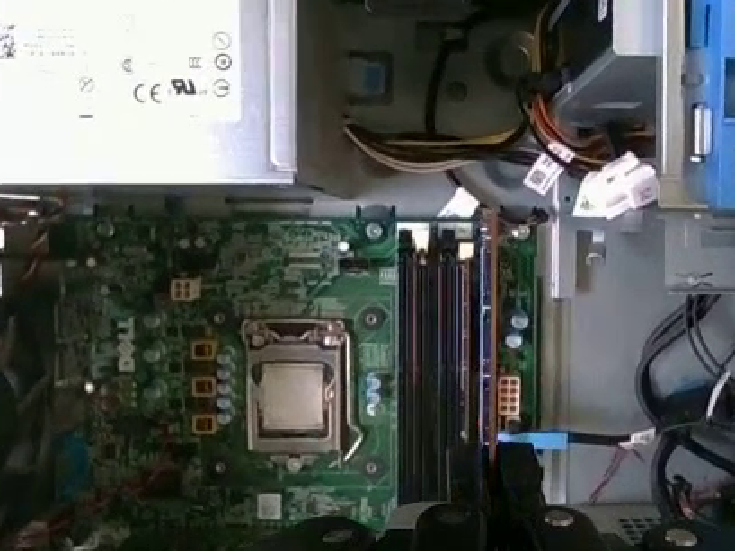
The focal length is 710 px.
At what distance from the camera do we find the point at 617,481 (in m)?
0.365

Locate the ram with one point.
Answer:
(486,334)

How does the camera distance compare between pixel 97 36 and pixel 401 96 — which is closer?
pixel 97 36

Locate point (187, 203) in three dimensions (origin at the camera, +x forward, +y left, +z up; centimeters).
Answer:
(36.4, 8.9, 3.6)

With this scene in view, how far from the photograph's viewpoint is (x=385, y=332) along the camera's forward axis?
0.354 metres

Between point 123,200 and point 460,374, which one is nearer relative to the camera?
point 460,374

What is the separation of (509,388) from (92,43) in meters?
0.233

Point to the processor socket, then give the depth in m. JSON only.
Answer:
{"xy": [293, 395], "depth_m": 0.354}

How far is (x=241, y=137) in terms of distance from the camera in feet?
0.684

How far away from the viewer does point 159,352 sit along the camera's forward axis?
356mm

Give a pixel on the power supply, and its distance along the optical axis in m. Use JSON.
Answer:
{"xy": [76, 49], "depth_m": 0.210}

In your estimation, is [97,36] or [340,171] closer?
[97,36]

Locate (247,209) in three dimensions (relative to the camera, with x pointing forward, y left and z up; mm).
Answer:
(359, 59, 33)

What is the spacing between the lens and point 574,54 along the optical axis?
25.4 cm

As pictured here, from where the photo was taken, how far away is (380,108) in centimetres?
35.3

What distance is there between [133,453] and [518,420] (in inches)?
7.55

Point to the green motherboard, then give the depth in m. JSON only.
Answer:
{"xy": [148, 354], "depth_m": 0.355}

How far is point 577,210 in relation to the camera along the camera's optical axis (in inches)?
9.78

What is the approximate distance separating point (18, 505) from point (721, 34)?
0.302m

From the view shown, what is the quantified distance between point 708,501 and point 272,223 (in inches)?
10.22

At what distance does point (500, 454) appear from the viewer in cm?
15.4
